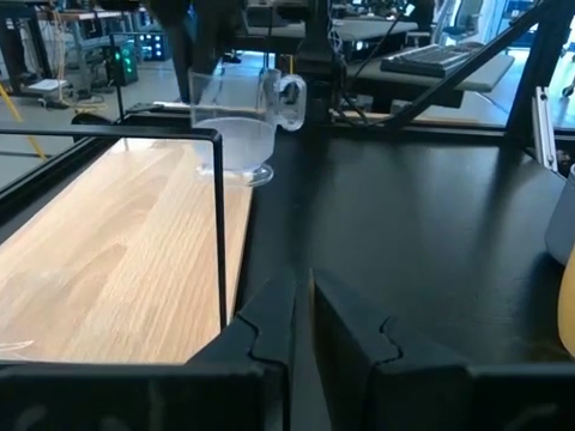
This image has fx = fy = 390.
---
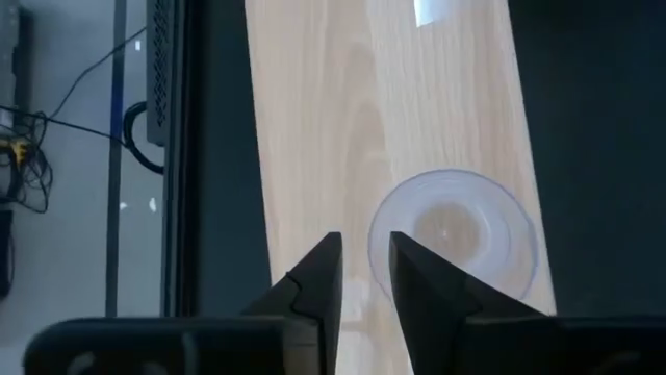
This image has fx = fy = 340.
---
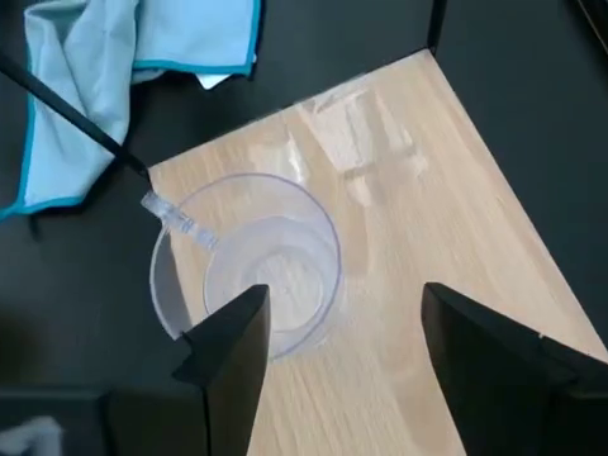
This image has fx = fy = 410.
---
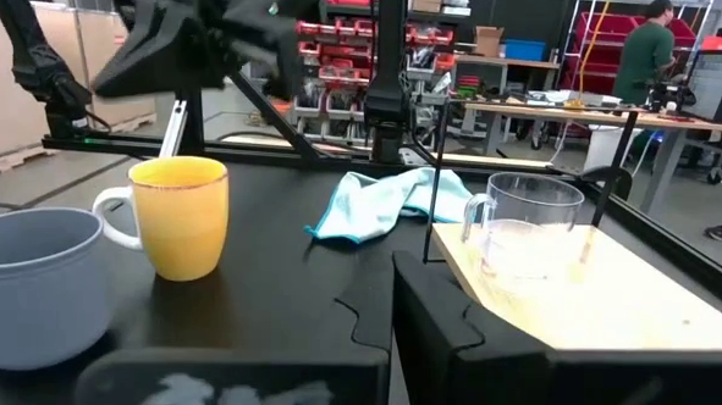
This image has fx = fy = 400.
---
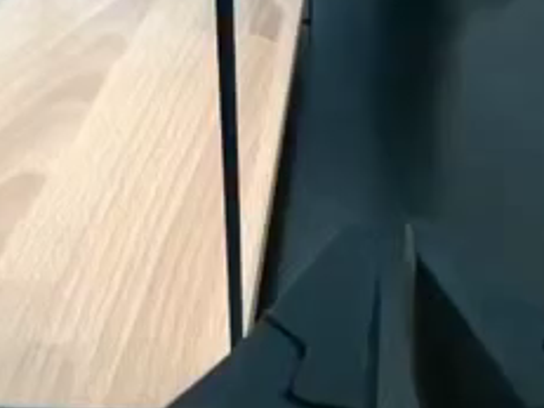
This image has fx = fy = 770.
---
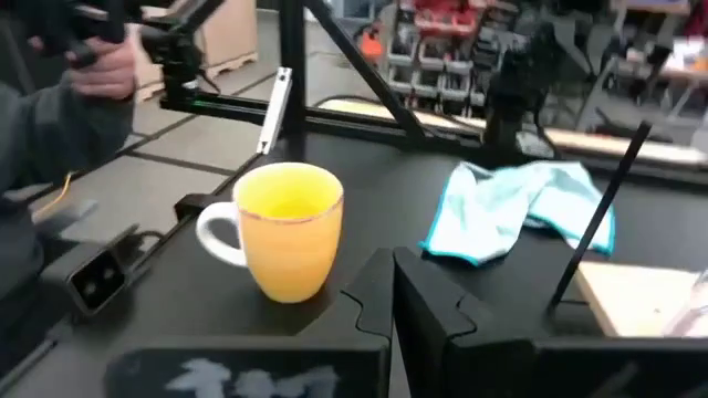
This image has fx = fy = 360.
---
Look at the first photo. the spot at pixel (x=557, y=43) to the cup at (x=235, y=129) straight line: 61.4 centimeters
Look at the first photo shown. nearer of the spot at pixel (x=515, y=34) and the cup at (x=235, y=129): the cup at (x=235, y=129)
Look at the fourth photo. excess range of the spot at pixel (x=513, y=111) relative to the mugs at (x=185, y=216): 180.2 centimeters
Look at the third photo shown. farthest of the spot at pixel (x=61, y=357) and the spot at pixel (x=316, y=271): the spot at pixel (x=61, y=357)
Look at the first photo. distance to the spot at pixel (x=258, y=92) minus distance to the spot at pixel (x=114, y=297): 5.1 centimeters
